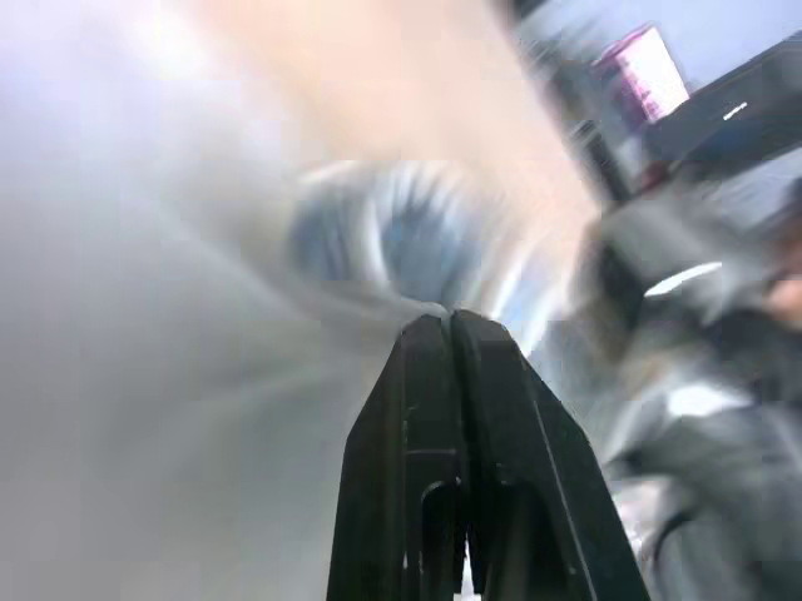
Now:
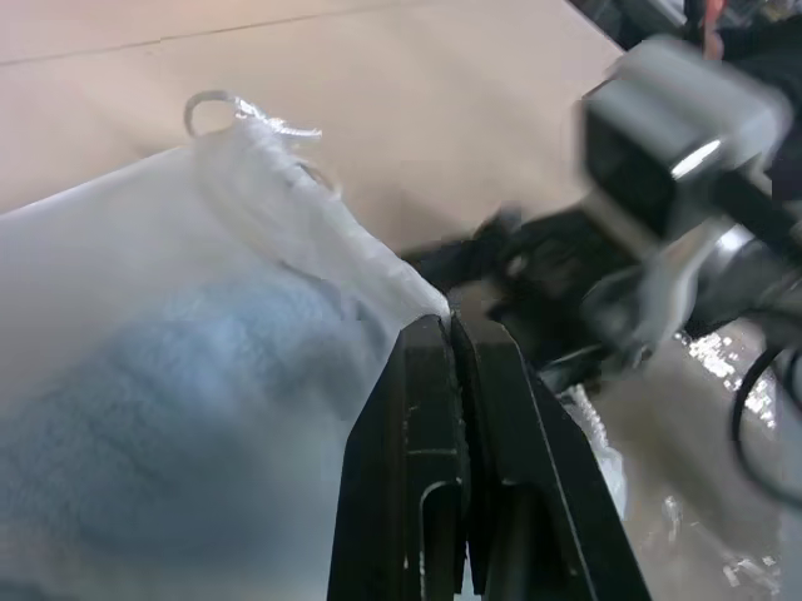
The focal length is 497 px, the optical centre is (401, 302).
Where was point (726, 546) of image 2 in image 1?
out of view
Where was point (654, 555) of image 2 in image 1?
out of view
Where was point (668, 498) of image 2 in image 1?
out of view
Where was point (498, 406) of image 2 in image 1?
on the gripper
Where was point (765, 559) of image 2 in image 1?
out of view
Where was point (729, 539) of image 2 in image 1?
out of view
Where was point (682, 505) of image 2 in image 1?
out of view
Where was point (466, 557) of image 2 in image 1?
on the gripper
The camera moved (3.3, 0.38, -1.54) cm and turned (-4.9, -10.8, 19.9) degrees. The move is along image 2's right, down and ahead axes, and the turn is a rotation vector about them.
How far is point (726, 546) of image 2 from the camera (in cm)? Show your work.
Same point in image 1: out of view, so can't triangulate
Depth by eye ≈ 21.7 cm
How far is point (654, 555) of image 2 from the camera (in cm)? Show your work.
Same point in image 1: out of view, so can't triangulate
Depth by eye ≈ 19.8 cm
